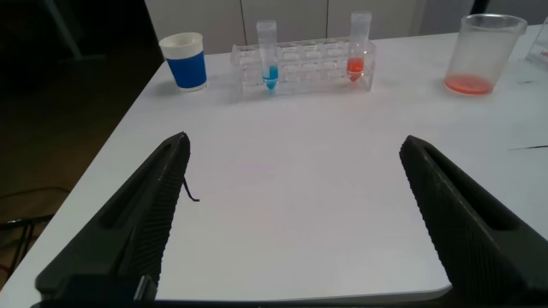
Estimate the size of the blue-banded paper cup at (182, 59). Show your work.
True size ≈ 10.7 cm
Edge pixels: (180, 34), (185, 91)
Apparent size = √((185 − 180)² + (91 − 34)²) = 57 px
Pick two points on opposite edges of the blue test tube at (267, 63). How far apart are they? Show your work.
True size ≈ 10.7 cm
Edge pixels: (266, 20), (268, 87)
Apparent size = √((268 − 266)² + (87 − 20)²) = 67 px
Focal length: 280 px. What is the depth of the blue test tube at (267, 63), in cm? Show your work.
Depth = focal length × true size / apparent size = 280 × 10.7 / 67 = 44.7 cm
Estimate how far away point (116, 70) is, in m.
2.752
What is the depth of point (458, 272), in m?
0.078
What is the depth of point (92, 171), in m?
0.381
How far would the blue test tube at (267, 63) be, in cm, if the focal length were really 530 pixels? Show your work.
Depth = focal length × true size / apparent size = 530 × 10.7 / 67 = 84.6 cm
